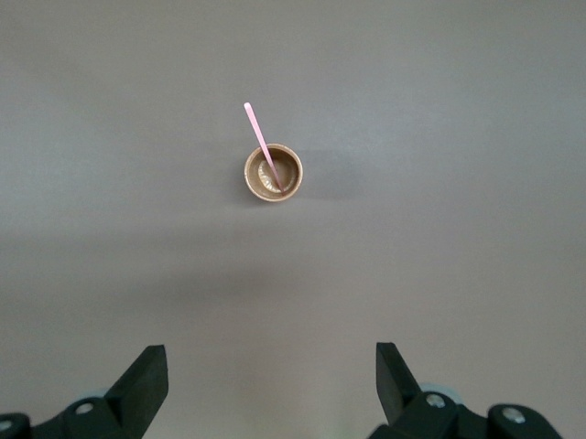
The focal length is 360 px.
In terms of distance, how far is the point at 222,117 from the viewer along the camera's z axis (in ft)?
1.973

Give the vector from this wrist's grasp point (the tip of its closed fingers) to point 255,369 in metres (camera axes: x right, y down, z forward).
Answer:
(-0.065, 0.221, 0.501)

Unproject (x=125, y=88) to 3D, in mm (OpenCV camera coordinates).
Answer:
(-287, -225, 596)

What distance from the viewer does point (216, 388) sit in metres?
0.670

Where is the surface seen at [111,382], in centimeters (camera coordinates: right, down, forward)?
(-35.2, 31.0, 67.1)

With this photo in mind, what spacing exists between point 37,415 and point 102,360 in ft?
0.579

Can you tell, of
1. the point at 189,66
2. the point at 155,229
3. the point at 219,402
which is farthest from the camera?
the point at 219,402

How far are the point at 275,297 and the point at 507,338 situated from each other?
0.437 metres

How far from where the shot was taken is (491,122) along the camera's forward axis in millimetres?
597

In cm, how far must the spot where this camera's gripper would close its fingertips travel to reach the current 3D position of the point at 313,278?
47.9

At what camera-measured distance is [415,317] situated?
2.120 ft

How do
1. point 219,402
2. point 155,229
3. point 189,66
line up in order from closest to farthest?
point 189,66, point 155,229, point 219,402

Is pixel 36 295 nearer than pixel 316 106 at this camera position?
No

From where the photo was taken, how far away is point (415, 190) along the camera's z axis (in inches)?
24.22

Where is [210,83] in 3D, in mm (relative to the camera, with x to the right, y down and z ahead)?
(-143, -231, 594)

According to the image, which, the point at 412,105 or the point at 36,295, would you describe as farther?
the point at 36,295

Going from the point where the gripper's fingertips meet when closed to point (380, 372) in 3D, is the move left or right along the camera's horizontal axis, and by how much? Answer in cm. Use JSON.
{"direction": "right", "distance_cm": 4.5}

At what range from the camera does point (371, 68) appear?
1.927 feet

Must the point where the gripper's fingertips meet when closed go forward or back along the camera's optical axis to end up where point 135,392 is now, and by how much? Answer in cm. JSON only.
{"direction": "back", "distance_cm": 4.5}

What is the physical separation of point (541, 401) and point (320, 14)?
2.658ft

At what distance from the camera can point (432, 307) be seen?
64.4cm

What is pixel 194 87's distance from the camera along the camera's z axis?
23.42 inches

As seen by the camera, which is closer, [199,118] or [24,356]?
[199,118]

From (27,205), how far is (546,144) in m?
0.912

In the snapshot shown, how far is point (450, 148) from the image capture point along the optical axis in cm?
60.4

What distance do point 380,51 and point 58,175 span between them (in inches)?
23.37

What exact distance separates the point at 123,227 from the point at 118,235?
0.057 ft
